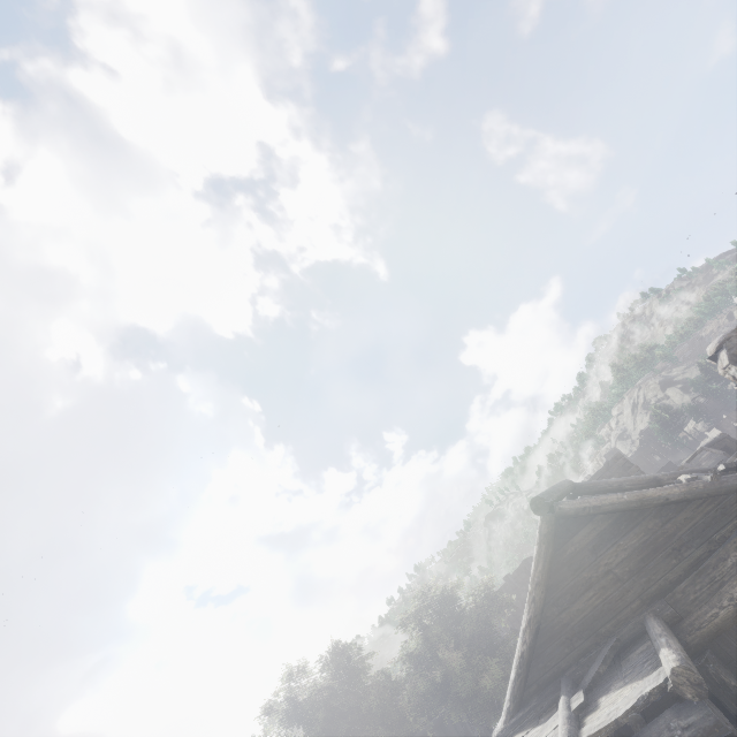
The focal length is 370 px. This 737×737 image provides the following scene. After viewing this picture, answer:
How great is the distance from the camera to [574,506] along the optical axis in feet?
27.9

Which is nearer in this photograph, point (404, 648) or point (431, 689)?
point (431, 689)

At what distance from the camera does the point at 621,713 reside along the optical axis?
5.88 meters

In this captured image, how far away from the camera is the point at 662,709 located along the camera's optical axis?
6867 millimetres

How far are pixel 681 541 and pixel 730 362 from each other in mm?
5714

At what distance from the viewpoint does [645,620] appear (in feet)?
24.0

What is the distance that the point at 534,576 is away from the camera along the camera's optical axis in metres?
8.60

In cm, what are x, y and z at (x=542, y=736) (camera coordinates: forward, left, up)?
(702, -332, -701)

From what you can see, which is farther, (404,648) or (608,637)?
(404,648)

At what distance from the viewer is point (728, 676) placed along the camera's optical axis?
646cm

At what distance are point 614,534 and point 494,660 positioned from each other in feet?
59.8

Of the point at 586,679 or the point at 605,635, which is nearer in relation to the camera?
the point at 586,679

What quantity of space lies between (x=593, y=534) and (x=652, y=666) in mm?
2418

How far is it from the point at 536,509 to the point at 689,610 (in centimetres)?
308

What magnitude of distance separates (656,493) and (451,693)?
22.1 m

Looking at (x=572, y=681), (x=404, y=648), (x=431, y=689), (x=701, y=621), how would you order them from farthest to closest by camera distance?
(x=404, y=648) > (x=431, y=689) > (x=572, y=681) > (x=701, y=621)

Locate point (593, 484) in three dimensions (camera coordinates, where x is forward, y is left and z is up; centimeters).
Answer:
(1236, -755, -388)

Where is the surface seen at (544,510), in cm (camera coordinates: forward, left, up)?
(869, -414, -335)

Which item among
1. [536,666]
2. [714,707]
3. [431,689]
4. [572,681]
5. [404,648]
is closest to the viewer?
[714,707]

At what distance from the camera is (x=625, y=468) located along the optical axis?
1051 inches

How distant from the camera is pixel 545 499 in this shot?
8.72 m

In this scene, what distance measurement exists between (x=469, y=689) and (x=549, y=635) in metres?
16.1

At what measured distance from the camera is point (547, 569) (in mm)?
8523
